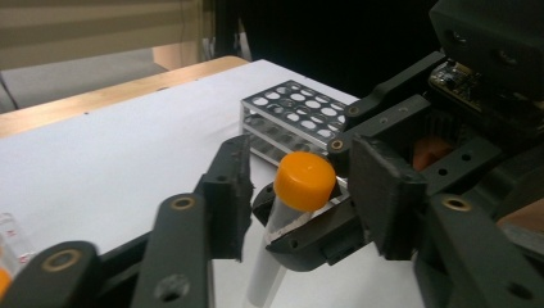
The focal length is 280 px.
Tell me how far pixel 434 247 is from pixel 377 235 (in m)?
0.015

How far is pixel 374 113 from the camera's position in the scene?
140 millimetres

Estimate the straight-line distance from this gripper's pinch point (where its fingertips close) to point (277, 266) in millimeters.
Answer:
45

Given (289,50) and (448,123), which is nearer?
(448,123)

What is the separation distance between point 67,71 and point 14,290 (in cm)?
245.5

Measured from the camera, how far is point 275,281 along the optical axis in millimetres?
121

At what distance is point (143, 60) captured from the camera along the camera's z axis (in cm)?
227.0

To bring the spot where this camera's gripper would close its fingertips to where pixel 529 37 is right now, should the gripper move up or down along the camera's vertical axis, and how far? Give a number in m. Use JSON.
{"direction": "up", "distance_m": 0.039}

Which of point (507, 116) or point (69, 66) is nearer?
point (507, 116)

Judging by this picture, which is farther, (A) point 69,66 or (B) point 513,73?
(A) point 69,66

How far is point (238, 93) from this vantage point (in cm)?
50.6

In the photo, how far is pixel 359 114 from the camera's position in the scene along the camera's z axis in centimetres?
13.8

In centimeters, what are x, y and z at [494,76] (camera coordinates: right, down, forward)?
(9.0, -3.2, 11.2)

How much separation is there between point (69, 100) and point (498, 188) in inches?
21.94

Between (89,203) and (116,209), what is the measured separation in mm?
29

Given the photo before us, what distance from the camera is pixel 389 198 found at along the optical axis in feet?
0.231

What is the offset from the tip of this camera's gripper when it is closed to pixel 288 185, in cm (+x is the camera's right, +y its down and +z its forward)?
(-0.4, 0.9, -1.6)

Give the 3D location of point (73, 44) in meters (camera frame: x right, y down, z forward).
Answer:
(-0.948, -0.527, 1.321)

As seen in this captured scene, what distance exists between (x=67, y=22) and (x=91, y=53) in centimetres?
16.3

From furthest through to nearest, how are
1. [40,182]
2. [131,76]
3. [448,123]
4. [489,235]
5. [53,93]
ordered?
1. [131,76]
2. [53,93]
3. [40,182]
4. [448,123]
5. [489,235]

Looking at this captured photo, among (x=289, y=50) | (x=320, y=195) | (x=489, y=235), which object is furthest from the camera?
(x=289, y=50)

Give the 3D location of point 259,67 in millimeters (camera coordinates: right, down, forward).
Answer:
(-27, -193, 620)

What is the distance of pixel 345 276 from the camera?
246 millimetres

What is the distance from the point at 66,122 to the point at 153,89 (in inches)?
6.94

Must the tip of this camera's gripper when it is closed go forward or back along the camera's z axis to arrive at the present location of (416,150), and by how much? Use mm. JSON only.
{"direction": "forward", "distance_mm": 38}

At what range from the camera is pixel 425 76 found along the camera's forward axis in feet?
0.451

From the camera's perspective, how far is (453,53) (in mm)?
123
